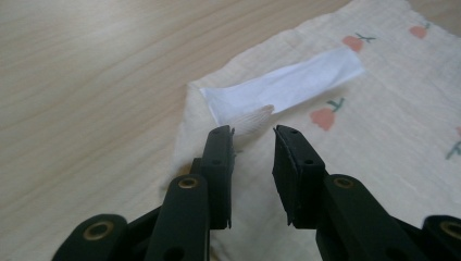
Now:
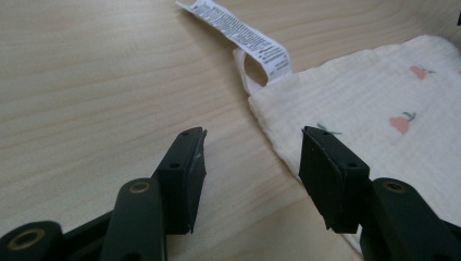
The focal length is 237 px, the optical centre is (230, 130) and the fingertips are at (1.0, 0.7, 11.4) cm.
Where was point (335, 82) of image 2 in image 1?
[240, 84]
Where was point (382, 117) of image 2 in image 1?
[301, 114]
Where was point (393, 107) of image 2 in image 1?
[315, 97]
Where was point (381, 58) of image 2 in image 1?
[304, 36]
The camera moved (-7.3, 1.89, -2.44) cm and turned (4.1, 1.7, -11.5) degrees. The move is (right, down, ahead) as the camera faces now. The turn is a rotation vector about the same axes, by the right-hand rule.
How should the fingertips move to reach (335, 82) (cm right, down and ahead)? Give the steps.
In image 1: (240, 84)
Lens distortion: small
With the camera's turn undone = (240, 84) rotated by (-4.1, -1.7, 11.5) degrees = (240, 103)
Shift in x = 240 - 335 = -95 px
Pixels from centre = 240 - 230 = 10 px
Depth = (focal length * move right - pixels from centre * move ahead) / shift = (237 * (-7.3) - 10 * (-2.44)) / (-95) = (-1730.1 - (-24.4)) / (-95) = -1705.7 / (-95) = 18.0 cm
Right of the camera = (x - centre x) * depth / focal length = (335 - 230) * 18.0 / 237 = 8.0 cm
Down from the camera = (y - centre y) * depth / focal length = (82 - 130) * 18.0 / 237 = -3.6 cm
Offset = (right, down, depth) - fingertips = (8.0, -3.6, 18.0) - (1.0, 0.7, 11.4) = (7.0, -4.3, 6.6) cm
Between the fingers? no
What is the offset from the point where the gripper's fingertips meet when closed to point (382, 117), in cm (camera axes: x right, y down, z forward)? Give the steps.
In image 1: (301, 114)
Lens distortion: small
With the camera's turn undone = (301, 114) rotated by (-4.1, -1.7, 11.5) degrees = (293, 145)
Shift in x = 293 - 382 = -89 px
Pixels from centre = 293 - 230 = 63 px
Depth = (focal length * move right - pixels from centre * move ahead) / shift = (237 * (-7.3) - 63 * (-2.44)) / (-89) = (-1730.1 - (-153.72)) / (-89) = -1576.38 / (-89) = 17.7 cm
Right of the camera = (x - centre x) * depth / focal length = (382 - 230) * 17.7 / 237 = 11.4 cm
Down from the camera = (y - centre y) * depth / focal length = (117 - 130) * 17.7 / 237 = -1.0 cm
Offset = (right, down, depth) - fingertips = (11.4, -1.0, 17.7) - (1.0, 0.7, 11.4) = (10.4, -1.7, 6.3) cm
Between the fingers? no
